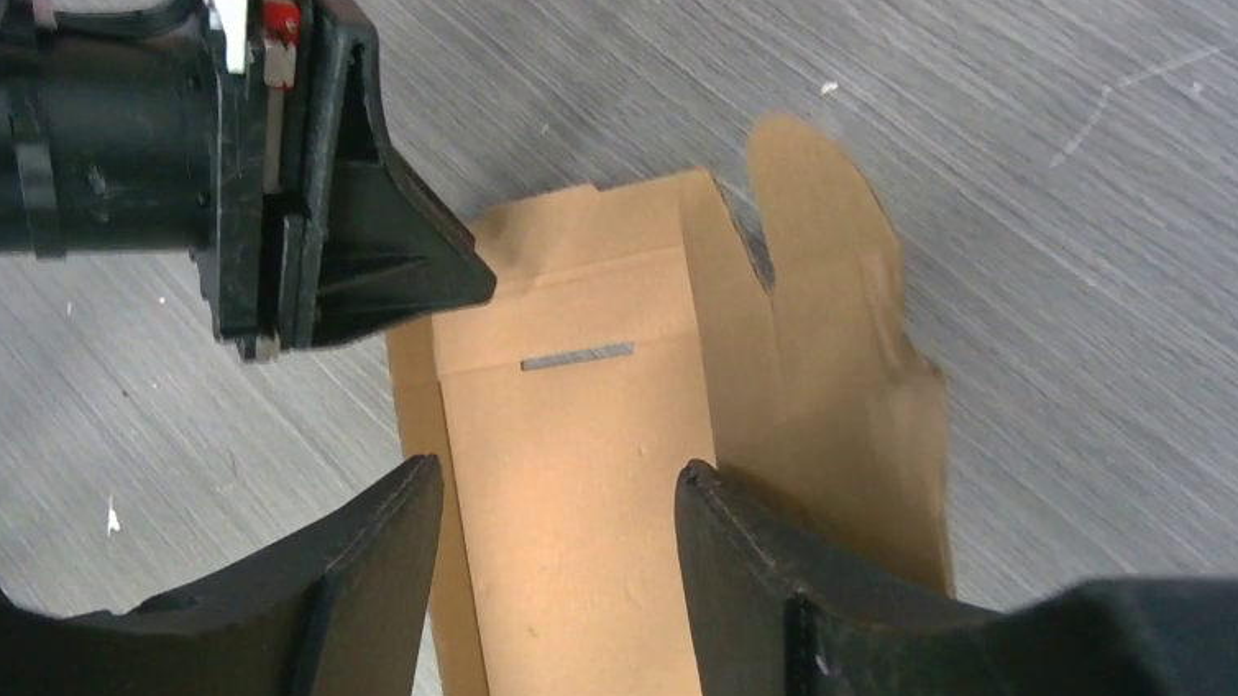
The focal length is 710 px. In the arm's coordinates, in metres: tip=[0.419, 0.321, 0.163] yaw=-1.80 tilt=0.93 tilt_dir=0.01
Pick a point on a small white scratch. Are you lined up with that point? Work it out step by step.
Small white scratch: pixel (1202, 54)
Going straight down, the gripper lands at: (669, 435)
Gap right in the picture ≈ 0.174 m
Gap up in the picture ≈ 0.124 m
Picture right, in the arm's axes = (cos(yaw), sin(yaw)) = (cos(-1.80), sin(-1.80)) = (-0.227, -0.974)
Picture up, in the arm's axes = (-sin(yaw), cos(yaw)) = (0.974, -0.227)
Move = gap right · picture right + gap up · picture up = 0.174 · (-0.227, -0.974) + 0.124 · (0.974, -0.227) = (0.081, -0.198) m
Target = tip + move = (0.419, 0.321) + (0.081, -0.198) = (0.500, 0.123) m
Distance to move = √(0.081² + (-0.198)²) = 0.214 m
Lined up (within 0.02 m)? 0.214 ≥ 0.02, so no
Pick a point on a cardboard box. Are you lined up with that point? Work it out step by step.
Cardboard box: pixel (646, 358)
Going straight down, the gripper lands at: (669, 435)
Gap right in the picture ≈ -0.009 m
Gap up in the picture ≈ 0.032 m
Picture right, in the arm's axes = (cos(yaw), sin(yaw)) = (cos(-1.80), sin(-1.80)) = (-0.227, -0.974)
Picture up, in the arm's axes = (-sin(yaw), cos(yaw)) = (0.974, -0.227)
Move = gap right · picture right + gap up · picture up = -0.009 · (-0.227, -0.974) + 0.032 · (0.974, -0.227) = (0.033, 0.002) m
Target = tip + move = (0.419, 0.321) + (0.033, 0.002) = (0.452, 0.323) m
Distance to move = √(0.033² + 0.002²) = 0.033 m
Lined up (within 0.02 m)? 0.033 ≥ 0.02, so no
